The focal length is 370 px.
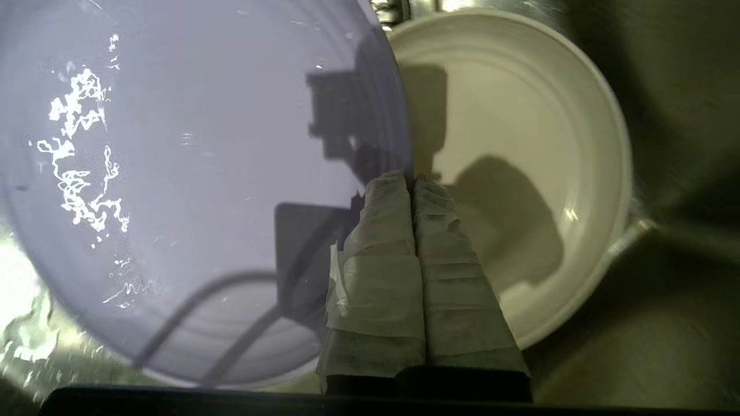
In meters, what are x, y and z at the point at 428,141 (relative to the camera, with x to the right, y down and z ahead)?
(0.032, -0.039, 0.215)

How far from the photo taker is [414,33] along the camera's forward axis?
189 mm

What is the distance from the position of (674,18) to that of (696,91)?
4.1 centimetres

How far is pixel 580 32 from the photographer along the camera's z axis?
0.671 feet

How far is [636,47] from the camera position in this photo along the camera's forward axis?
20.3 centimetres

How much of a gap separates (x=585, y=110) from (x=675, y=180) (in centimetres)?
7.6

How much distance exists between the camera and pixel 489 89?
0.21 meters

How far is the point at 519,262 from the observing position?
0.787 feet

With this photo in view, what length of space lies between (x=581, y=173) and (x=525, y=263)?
66 mm

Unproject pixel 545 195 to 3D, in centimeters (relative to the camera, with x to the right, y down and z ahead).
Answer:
(10.9, -0.9, 23.4)

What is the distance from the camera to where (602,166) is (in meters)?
0.23

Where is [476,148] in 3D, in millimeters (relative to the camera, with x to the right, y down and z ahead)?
(62, -36, 221)

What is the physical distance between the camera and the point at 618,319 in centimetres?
23.0

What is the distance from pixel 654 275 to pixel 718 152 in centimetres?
8.0

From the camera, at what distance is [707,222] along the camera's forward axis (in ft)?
0.73

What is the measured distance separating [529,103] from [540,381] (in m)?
0.17

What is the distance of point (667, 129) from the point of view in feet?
0.71

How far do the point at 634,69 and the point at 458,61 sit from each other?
0.10 meters
